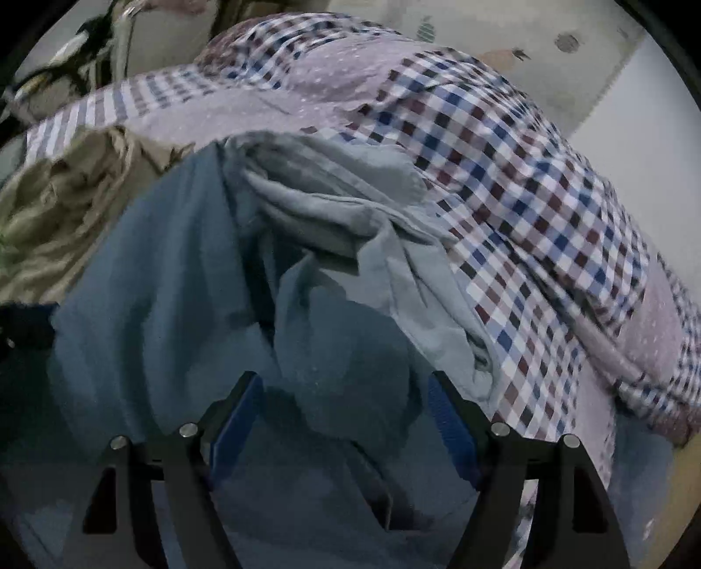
depth of the surface at 378,395: 126 millimetres
depth of the bedspread at pixel 503,174: 346 millimetres
depth of the surface at 327,121: 397 millimetres
depth of the surface at 435,271: 191 millimetres
depth of the surface at 387,438: 127 millimetres
depth of the surface at 224,408: 77 millimetres
d(the surface at 224,408, the bedspread at pixel 503,174): 466 millimetres
the surface at 156,310 distance from lens: 109 millimetres
